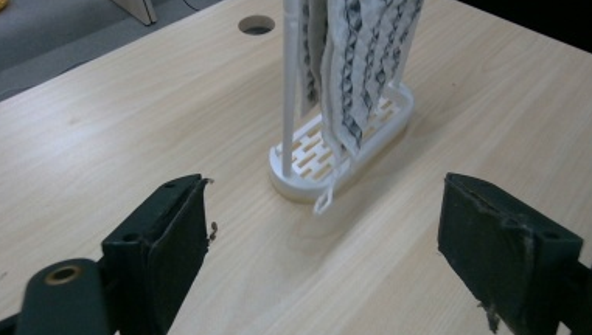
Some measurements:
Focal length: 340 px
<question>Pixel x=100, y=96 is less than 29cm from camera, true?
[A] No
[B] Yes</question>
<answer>A</answer>
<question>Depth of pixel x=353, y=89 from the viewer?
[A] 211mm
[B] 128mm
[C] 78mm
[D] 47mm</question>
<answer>A</answer>
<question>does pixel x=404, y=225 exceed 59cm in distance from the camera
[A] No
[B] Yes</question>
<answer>A</answer>
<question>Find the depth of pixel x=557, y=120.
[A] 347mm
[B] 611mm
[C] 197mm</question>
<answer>A</answer>
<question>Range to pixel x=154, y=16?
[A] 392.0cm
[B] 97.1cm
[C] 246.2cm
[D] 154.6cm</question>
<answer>D</answer>
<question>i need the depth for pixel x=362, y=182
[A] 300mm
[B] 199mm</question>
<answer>A</answer>
